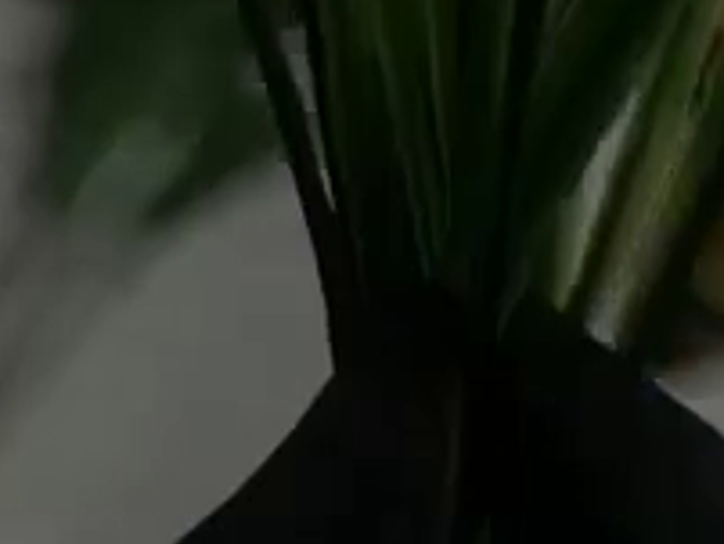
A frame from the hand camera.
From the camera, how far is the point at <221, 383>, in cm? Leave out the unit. 49.5
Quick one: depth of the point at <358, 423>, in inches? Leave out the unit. 3.0
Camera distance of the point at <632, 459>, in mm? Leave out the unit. 72
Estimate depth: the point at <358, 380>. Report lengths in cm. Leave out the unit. 8.4
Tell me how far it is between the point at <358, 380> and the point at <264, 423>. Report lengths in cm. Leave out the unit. 40.6
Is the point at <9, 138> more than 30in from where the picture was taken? No
